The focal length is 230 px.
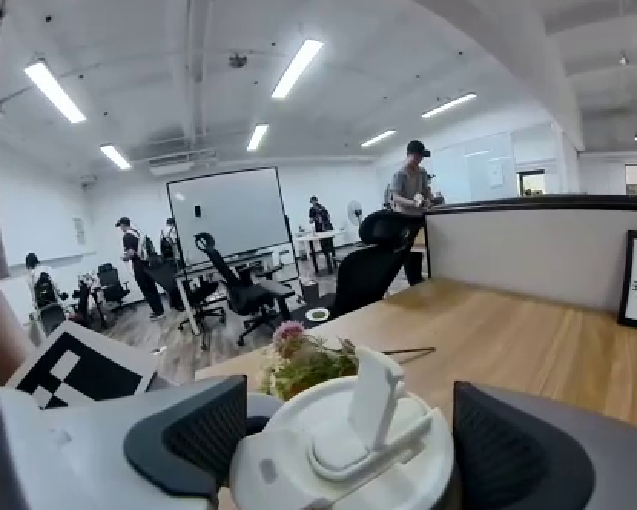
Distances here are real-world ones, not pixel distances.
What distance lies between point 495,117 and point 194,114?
6.10m

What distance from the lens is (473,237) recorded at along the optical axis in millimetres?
636

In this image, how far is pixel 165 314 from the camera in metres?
3.80

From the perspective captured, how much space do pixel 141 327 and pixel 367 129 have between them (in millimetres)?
6980

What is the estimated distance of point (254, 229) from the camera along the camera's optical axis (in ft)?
8.71

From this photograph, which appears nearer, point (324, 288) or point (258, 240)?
point (258, 240)

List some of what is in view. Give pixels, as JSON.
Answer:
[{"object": "flip spout raised", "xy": [375, 404]}, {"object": "lid", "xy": [349, 480]}]

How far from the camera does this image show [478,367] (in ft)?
1.01

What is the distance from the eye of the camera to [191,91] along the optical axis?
10.624 ft

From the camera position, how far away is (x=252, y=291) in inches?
88.09

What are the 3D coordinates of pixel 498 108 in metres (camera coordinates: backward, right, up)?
(-3.661, 3.687, 3.259)

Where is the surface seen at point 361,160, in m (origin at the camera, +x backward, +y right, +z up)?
(-6.433, 1.193, 2.754)

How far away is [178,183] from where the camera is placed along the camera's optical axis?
7.622 ft

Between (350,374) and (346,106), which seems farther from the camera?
(346,106)

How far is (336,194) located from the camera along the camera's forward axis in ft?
20.55

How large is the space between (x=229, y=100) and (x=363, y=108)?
119.43 inches

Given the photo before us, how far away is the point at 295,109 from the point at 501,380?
579.5cm

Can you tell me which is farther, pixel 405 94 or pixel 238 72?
pixel 405 94
